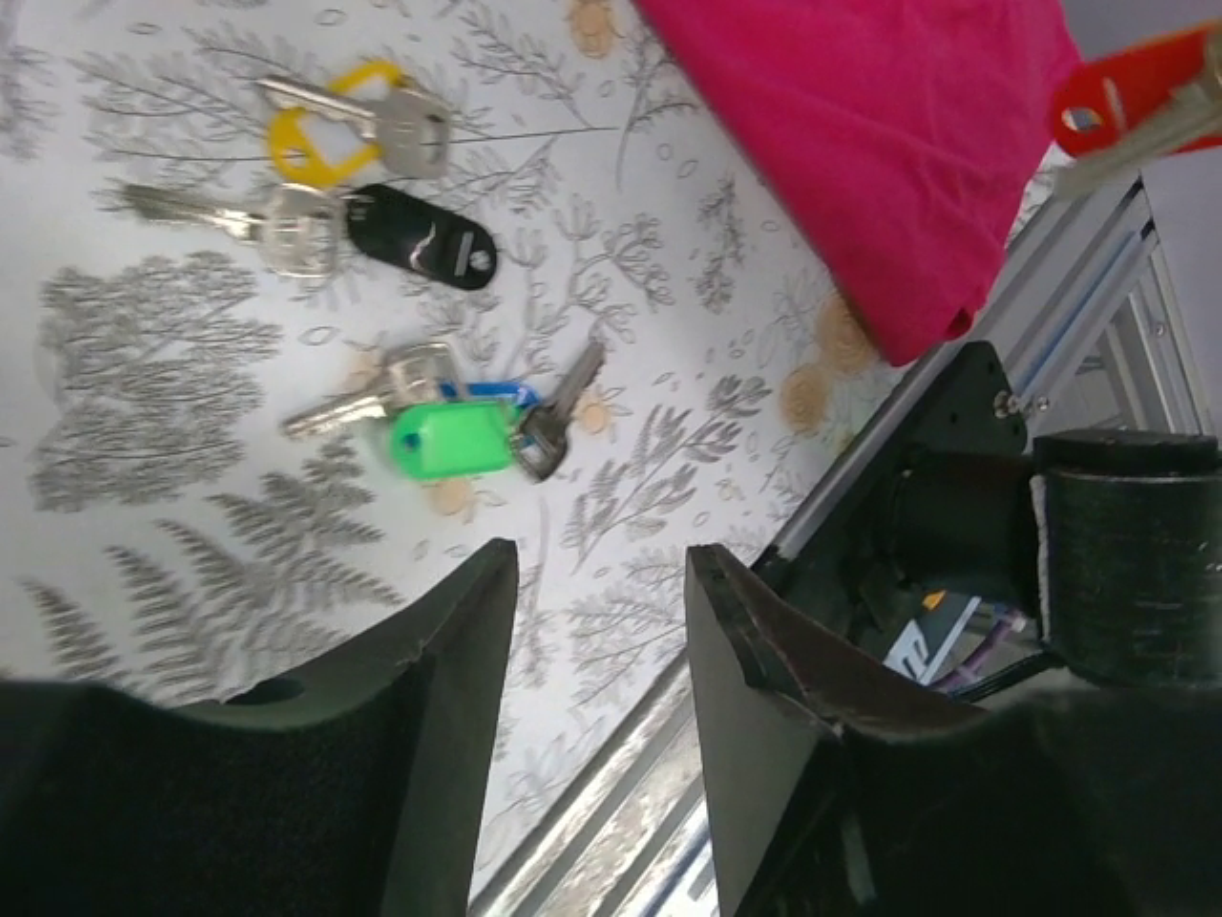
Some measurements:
If the image were mirrored left to right before planning, on which side, left or right, would the red cloth @ 892,115 appear? left
To drop the red cloth @ 892,115 out of the shot soonest, which way should the camera pan, left or right? left
Where, right or left, would the black key @ 396,228 be in a left-right mirrored copy of the picture? right
